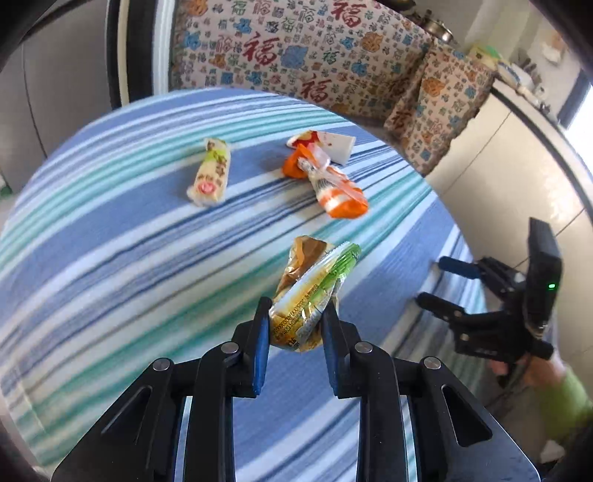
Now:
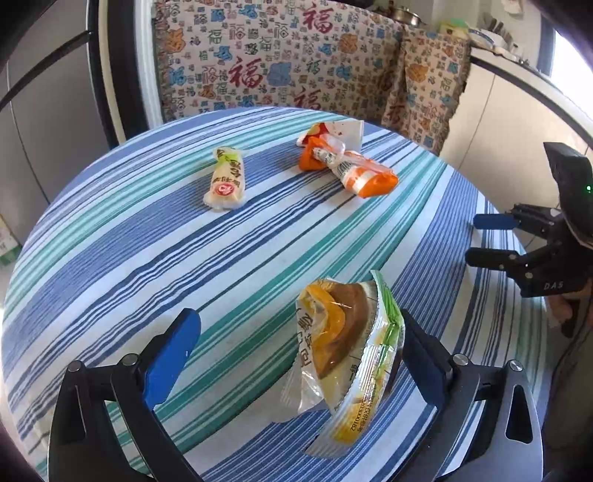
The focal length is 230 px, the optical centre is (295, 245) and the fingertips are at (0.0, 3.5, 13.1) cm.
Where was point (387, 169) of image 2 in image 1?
[361, 194]
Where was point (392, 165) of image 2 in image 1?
[374, 182]
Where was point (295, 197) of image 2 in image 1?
[271, 203]
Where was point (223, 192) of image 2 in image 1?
[205, 190]
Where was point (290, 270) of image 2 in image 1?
[249, 275]
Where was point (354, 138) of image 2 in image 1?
[342, 151]
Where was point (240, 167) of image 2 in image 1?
[226, 164]
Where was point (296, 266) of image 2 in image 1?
[255, 273]
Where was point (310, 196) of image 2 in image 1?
[284, 204]
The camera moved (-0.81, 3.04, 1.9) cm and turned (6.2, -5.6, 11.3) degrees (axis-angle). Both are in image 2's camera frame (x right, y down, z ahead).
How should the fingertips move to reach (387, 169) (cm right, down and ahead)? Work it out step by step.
Same point in image 1: (361, 194)
Lens distortion: too large to triangulate
Depth ≈ 18.9 cm
Right of the camera ≈ 8.4 cm
Down from the camera ≈ -7.0 cm
From the fingertips = (right, down, depth) − fingertips = (8.4, -7.0, 18.9) − (0.0, 3.5, 13.1) = (8.4, -10.5, 5.8) cm
If I closed now, would that point be between the fingertips? no
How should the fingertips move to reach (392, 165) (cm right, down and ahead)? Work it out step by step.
Same point in image 1: (374, 182)
Lens distortion: too large to triangulate
Depth ≈ 27.3 cm
Right of the camera ≈ 13.0 cm
Down from the camera ≈ -10.7 cm
From the fingertips = (right, down, depth) − fingertips = (13.0, -10.7, 27.3) − (0.0, 3.5, 13.1) = (13.0, -14.2, 14.2) cm
If I closed now, would that point be between the fingertips? no
